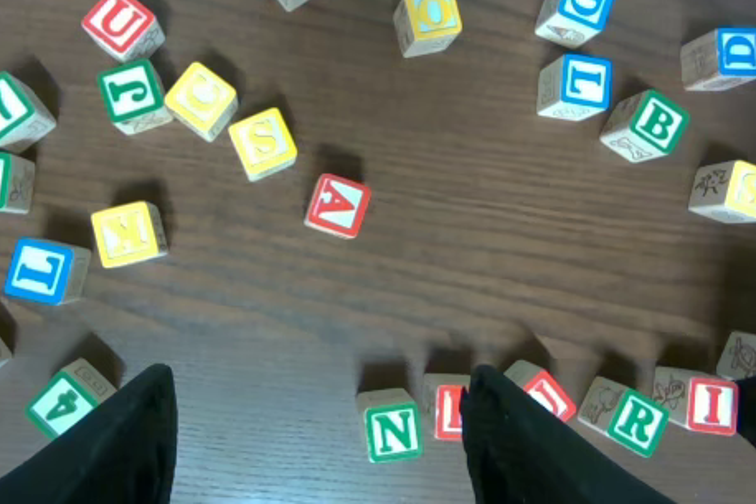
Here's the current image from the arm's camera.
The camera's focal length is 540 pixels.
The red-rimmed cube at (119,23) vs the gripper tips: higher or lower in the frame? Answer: higher
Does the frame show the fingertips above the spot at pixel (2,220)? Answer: no
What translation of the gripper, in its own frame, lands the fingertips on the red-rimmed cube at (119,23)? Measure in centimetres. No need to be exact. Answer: left 11 / up 3 / forward 24
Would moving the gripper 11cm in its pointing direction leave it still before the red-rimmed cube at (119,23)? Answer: yes
